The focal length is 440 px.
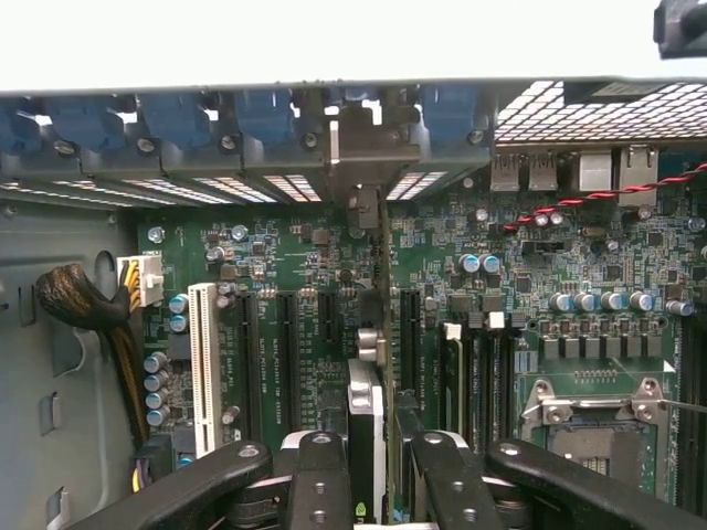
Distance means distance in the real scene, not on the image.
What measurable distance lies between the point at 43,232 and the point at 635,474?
0.973 feet

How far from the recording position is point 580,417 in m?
0.22

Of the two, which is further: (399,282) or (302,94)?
(399,282)

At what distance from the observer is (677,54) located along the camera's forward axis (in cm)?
6.7

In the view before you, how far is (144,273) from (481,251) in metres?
0.16

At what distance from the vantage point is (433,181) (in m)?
0.15

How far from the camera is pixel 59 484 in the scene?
168 mm

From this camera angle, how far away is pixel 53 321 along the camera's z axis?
166 mm

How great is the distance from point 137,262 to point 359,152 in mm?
135

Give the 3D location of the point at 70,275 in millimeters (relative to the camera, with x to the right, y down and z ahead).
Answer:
(-101, 2, 154)

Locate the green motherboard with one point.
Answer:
[287, 265]

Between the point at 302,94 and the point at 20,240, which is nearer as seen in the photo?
the point at 302,94

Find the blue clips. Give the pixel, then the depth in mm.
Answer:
[265, 116], 95 mm

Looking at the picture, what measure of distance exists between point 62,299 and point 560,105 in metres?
0.18

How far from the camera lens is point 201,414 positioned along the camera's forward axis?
211 mm

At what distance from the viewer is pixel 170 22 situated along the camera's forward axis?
6.5 cm

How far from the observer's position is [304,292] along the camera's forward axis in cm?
21.9

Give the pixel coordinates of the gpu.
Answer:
(369,415)

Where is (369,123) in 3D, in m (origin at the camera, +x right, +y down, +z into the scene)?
(0.004, -0.036, 0.107)

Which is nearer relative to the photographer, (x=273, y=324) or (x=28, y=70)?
(x=28, y=70)
